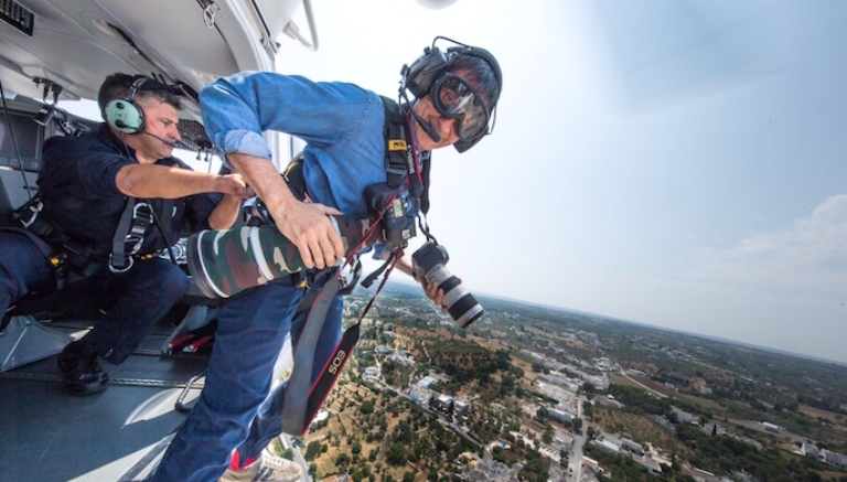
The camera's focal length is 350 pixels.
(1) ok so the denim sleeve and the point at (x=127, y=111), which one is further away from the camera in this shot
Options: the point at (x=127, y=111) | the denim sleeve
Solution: the point at (x=127, y=111)
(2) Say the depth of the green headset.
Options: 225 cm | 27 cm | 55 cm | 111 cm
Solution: 111 cm
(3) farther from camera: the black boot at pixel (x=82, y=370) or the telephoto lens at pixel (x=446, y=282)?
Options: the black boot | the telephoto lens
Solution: the black boot
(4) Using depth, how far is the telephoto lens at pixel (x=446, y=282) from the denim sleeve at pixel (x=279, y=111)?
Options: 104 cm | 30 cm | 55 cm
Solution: 55 cm
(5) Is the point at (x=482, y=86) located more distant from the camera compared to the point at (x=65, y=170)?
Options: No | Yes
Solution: No
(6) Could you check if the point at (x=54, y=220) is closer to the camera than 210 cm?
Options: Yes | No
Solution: Yes
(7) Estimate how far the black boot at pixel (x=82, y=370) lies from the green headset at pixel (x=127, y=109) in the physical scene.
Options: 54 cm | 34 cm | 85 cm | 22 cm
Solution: 85 cm
